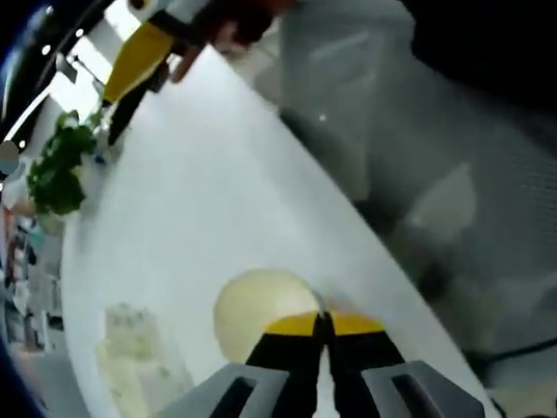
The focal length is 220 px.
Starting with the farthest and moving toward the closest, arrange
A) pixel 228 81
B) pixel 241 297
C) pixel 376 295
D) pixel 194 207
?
pixel 228 81 → pixel 194 207 → pixel 376 295 → pixel 241 297

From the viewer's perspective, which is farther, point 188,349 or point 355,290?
point 188,349

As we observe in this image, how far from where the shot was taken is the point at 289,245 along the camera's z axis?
214mm

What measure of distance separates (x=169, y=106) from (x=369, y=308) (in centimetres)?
63.0

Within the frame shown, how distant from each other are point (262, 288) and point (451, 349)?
0.168 m

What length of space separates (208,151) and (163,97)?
1.520 feet

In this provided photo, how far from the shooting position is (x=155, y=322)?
0.831 feet

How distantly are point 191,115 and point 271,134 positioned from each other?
240 mm

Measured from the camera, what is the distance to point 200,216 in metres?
0.281

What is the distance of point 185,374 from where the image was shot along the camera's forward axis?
0.673 ft

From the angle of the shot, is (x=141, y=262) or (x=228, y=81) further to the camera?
(x=228, y=81)

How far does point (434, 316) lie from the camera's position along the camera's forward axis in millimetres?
135

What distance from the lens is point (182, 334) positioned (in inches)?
8.96

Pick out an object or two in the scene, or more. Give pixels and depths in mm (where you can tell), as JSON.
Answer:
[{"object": "green plant", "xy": [61, 164]}, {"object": "white table", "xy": [202, 190], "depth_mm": 299}, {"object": "pale paper cup", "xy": [262, 307]}]

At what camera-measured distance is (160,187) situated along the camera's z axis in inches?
13.98

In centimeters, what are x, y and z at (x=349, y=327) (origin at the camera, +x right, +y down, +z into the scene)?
(3.0, 5.4, 8.6)

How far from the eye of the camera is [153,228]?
1.058 ft

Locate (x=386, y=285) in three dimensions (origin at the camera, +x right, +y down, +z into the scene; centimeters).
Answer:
(8.9, 6.5, 16.3)
